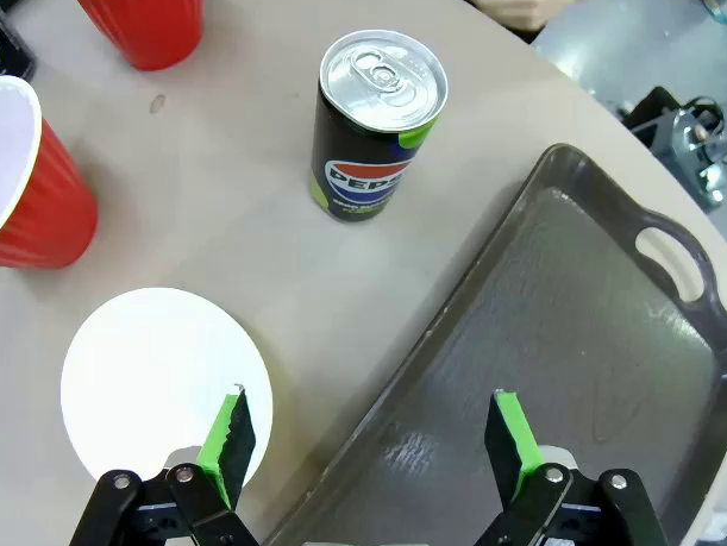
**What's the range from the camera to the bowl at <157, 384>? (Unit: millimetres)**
About 194 mm

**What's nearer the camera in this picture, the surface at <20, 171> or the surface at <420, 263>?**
The surface at <20, 171>

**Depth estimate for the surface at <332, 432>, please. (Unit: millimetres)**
About 238 mm

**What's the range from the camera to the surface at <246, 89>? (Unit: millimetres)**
About 271 mm

